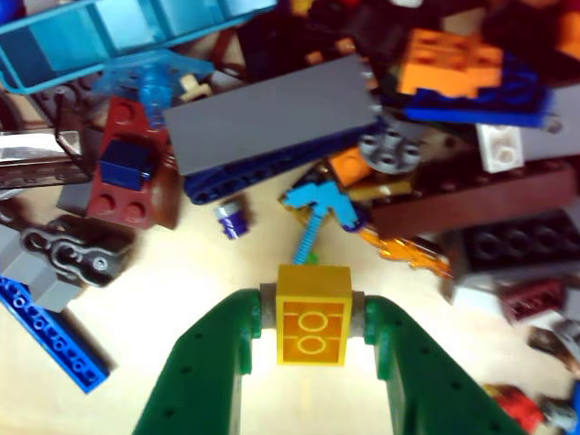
- Let me know the depth of pixel (x=52, y=411).
- Approx. 3 in
- Pixel (x=59, y=388) — depth?
- Approx. 3 in
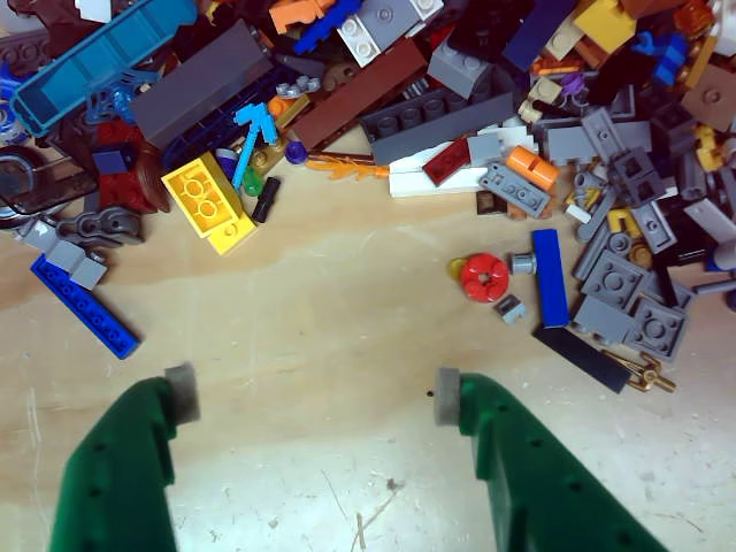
- Let me know the depth of pixel (x=711, y=391).
- Approx. 6 in
- Pixel (x=268, y=261) — depth?
- Approx. 7 in
